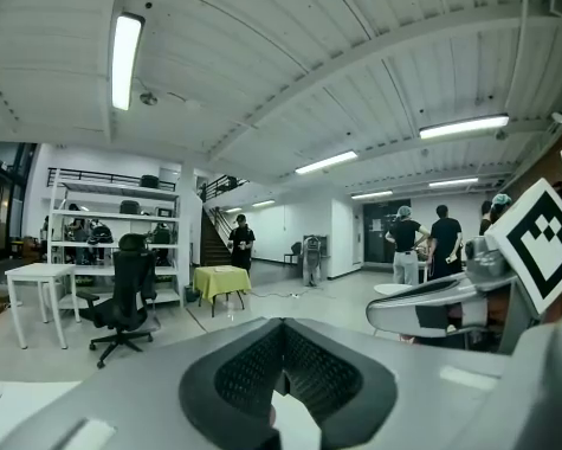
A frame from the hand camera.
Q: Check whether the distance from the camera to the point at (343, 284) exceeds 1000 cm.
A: no
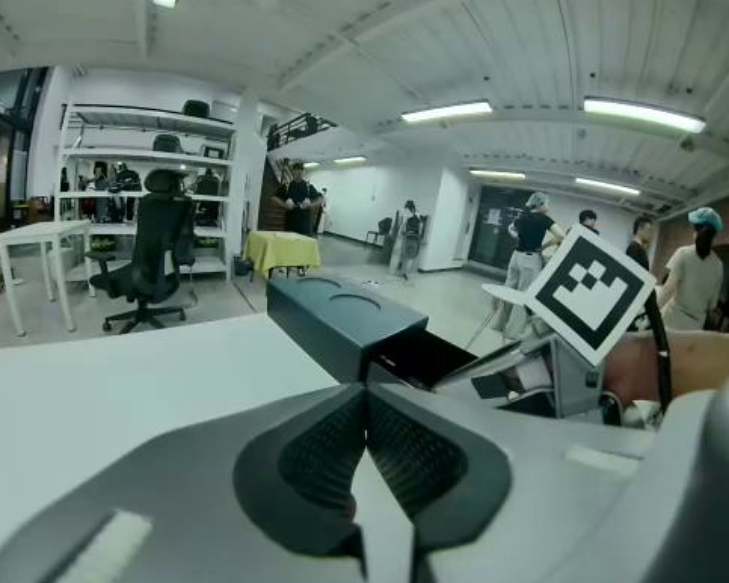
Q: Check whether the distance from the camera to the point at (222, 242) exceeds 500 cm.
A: no
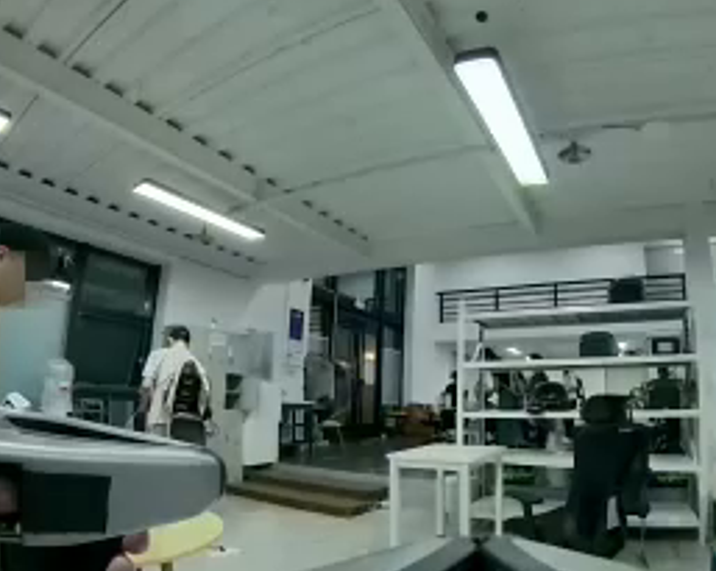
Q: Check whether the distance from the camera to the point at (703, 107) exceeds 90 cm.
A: yes
